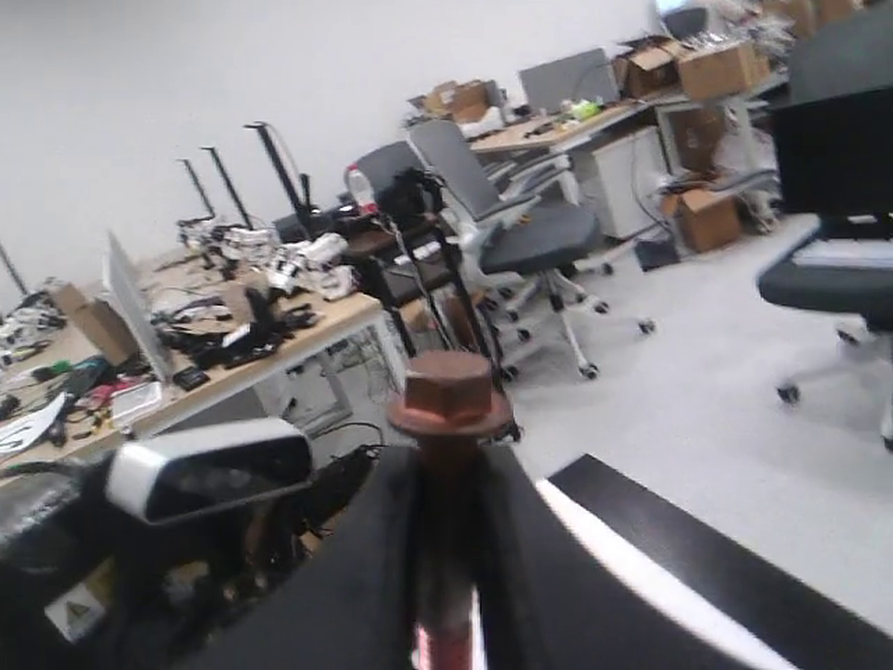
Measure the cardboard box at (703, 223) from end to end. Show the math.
Physical size ≈ 30.1 cm
Edges: (694, 190), (711, 250)
Apparent size = √((711 - 694)² + (250 - 190)²) = 62 px
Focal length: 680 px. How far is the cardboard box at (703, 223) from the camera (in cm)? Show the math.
Depth = focal length × physical size / apparent size = 680 × 30.1 / 62 = 330.1 cm
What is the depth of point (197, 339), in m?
2.079
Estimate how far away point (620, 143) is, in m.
3.648
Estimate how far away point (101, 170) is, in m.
4.219
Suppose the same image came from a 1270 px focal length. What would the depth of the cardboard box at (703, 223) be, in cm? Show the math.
Depth = focal length × physical size / apparent size = 1270 × 30.1 / 62 = 616.6 cm
